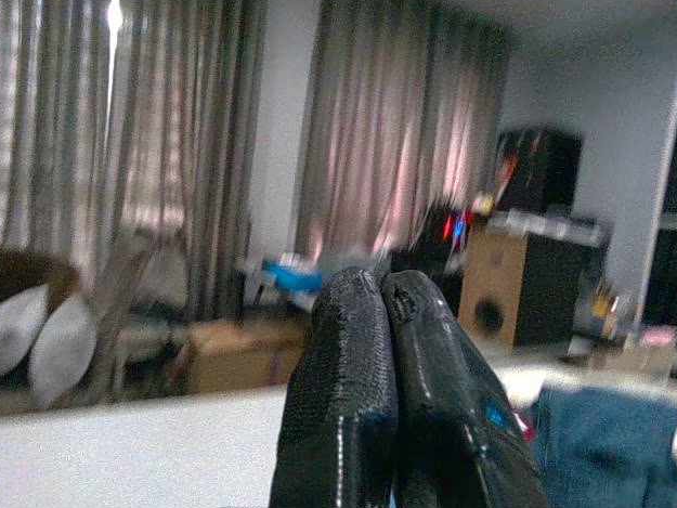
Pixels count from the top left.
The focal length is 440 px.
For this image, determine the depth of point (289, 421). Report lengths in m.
0.061
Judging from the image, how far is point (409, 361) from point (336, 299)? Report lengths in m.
0.016
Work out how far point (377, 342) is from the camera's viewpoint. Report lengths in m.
0.066
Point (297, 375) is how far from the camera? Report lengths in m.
0.066
